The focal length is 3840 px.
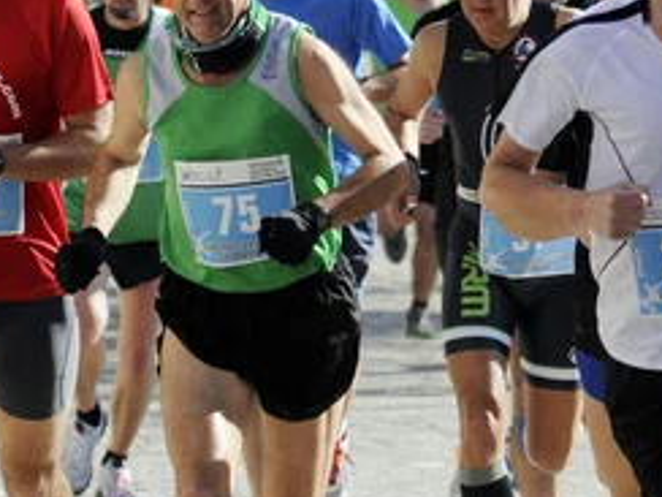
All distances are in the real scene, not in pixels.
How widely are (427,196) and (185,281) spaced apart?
448cm

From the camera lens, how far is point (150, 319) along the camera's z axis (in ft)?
41.3

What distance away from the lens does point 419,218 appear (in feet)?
49.9

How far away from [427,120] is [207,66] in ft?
7.26

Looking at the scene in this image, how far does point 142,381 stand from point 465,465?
2575 millimetres

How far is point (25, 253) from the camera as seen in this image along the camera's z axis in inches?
347

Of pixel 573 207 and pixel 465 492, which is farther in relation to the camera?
pixel 465 492

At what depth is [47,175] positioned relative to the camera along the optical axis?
8.48 meters

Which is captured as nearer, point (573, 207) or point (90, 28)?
point (573, 207)

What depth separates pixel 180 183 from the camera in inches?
339

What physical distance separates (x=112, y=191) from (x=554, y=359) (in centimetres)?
192

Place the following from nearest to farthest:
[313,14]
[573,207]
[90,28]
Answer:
[573,207]
[90,28]
[313,14]

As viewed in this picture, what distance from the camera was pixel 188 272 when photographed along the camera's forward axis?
341 inches

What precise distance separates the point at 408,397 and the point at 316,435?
759 centimetres

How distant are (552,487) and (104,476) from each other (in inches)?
96.3

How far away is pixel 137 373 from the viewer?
12662 millimetres

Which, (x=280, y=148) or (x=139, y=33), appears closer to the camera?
(x=280, y=148)

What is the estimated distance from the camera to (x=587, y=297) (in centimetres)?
819

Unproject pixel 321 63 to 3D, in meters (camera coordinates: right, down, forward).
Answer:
(-0.02, -0.41, 8.52)

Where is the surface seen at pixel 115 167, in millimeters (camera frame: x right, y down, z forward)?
(-494, -186, 8798)

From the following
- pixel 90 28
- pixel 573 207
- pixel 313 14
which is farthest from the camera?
pixel 313 14

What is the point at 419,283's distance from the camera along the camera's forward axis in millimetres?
18895

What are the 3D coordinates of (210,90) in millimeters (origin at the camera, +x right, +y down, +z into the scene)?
(-268, -349, 8537)
